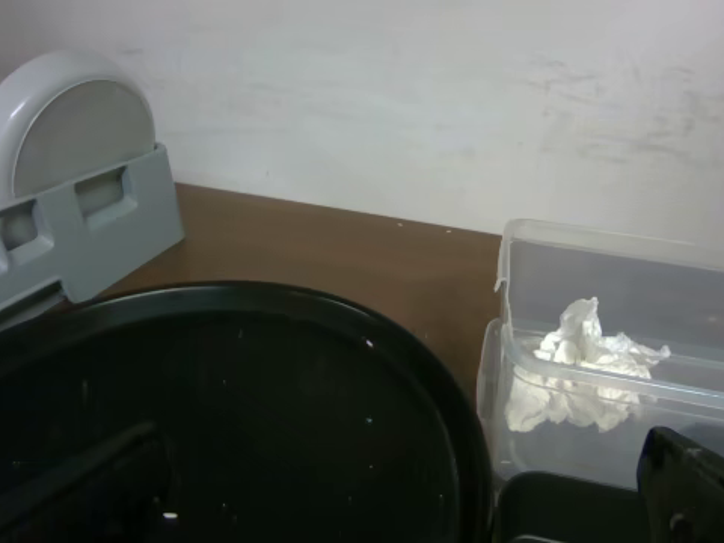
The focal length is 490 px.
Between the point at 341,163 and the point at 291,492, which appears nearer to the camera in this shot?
the point at 291,492

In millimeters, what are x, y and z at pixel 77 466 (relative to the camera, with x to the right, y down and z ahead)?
(-42, 29, 76)

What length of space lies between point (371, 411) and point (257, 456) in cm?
7.9

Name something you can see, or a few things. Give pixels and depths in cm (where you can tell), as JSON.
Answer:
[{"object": "large round black tray", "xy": [225, 394], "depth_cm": 34.7}, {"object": "clear rectangular tub", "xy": [708, 287]}, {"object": "crumpled white napkin", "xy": [585, 362]}]

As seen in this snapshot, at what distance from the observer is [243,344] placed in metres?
0.40

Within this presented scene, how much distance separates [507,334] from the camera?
241 millimetres

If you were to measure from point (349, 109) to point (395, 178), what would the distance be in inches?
4.00

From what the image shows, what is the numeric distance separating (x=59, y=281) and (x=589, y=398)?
1.350 ft

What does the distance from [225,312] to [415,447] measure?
21.0cm

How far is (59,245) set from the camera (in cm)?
41.8

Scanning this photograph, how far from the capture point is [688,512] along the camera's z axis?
7.5cm

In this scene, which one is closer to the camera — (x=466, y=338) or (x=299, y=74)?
(x=466, y=338)

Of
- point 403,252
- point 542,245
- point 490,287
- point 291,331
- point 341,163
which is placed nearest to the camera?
point 542,245

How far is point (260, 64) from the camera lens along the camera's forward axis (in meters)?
0.61

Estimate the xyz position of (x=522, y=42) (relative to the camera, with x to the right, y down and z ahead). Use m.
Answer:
(0.172, -0.244, 0.507)

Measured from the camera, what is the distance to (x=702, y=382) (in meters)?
0.37

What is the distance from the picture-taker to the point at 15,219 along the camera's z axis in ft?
1.27

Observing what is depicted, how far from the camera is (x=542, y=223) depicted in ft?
1.24
